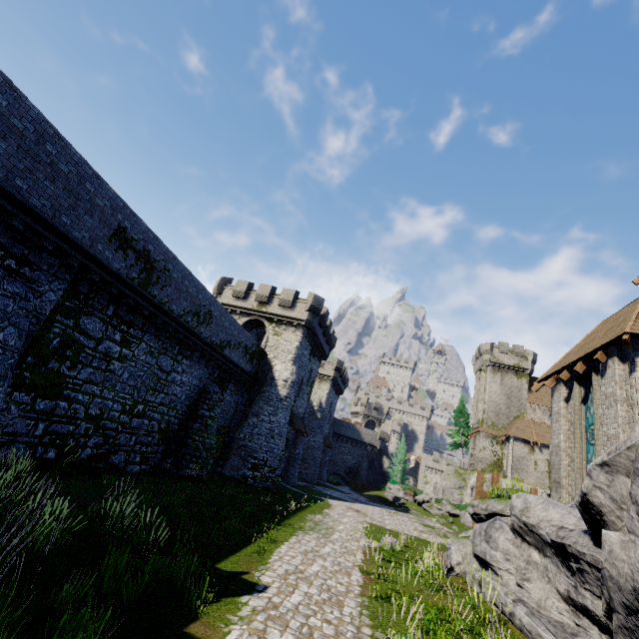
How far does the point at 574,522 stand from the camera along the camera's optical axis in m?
9.08

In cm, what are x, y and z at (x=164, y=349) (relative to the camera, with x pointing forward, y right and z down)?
(1714, -833, 163)

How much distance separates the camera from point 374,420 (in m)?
67.9

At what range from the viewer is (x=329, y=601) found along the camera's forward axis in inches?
329

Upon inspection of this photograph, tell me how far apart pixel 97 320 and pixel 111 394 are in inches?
143

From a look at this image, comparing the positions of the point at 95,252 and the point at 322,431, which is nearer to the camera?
the point at 95,252

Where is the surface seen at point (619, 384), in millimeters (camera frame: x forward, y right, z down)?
(11281, 10594, 2309)

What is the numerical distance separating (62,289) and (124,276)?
7.33 feet

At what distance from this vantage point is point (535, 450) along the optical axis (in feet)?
143

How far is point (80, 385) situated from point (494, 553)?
1687 centimetres

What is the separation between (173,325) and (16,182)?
28.7 ft

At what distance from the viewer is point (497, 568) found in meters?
10.9

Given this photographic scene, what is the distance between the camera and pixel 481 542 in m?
11.9

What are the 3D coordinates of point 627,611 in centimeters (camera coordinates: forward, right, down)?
(648, 624, 592)

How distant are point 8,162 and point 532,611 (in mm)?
18980

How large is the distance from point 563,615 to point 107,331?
705 inches

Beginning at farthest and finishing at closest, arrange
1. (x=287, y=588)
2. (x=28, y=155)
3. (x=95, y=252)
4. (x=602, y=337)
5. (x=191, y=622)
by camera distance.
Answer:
(x=602, y=337) > (x=95, y=252) > (x=28, y=155) > (x=287, y=588) > (x=191, y=622)

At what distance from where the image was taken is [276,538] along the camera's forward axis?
1262 centimetres

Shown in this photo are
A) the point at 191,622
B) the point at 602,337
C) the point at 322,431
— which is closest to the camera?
the point at 191,622

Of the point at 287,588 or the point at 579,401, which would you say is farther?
the point at 579,401

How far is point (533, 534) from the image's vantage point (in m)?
9.87

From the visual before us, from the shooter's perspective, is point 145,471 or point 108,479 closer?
point 108,479

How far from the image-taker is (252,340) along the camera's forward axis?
2575 centimetres
